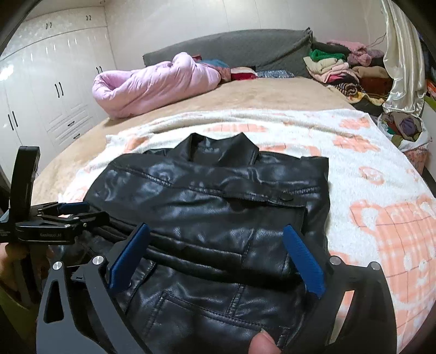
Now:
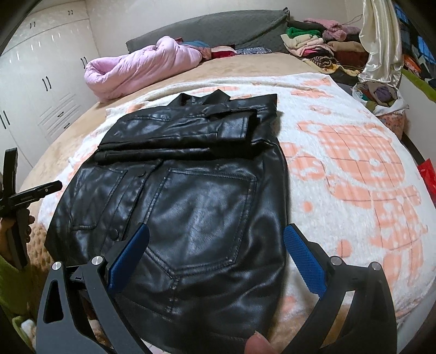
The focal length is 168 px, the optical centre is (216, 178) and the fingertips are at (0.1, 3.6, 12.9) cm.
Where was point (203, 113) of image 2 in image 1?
[220, 190]
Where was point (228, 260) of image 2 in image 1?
out of view
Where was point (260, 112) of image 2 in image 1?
[307, 198]
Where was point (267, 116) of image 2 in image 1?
[317, 206]
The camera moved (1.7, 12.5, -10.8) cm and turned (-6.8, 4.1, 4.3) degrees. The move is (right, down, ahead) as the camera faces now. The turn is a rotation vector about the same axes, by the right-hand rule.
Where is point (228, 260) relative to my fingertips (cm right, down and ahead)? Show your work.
In image 1: out of view, so can't triangulate
Estimated depth ≈ 15.9 cm
Right of the camera ≈ 1.2 cm
Down from the camera ≈ 8.5 cm
From the fingertips = (right, down, depth) - fingertips = (1.2, 8.5, 15.9) - (0.1, 3.6, 12.9) = (1.1, 4.9, 3.0) cm
Between the fingers? no
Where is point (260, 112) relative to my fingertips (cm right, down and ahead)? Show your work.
In image 1: (307, 198)
Lens distortion: too large to triangulate
Estimated depth ≈ 30.4 cm
Right of the camera ≈ 8.5 cm
Down from the camera ≈ -13.0 cm
From the fingertips = (right, down, depth) - fingertips = (8.5, -13.0, 30.4) - (0.1, 3.6, 12.9) = (8.4, -16.6, 17.5) cm
Between the fingers? no
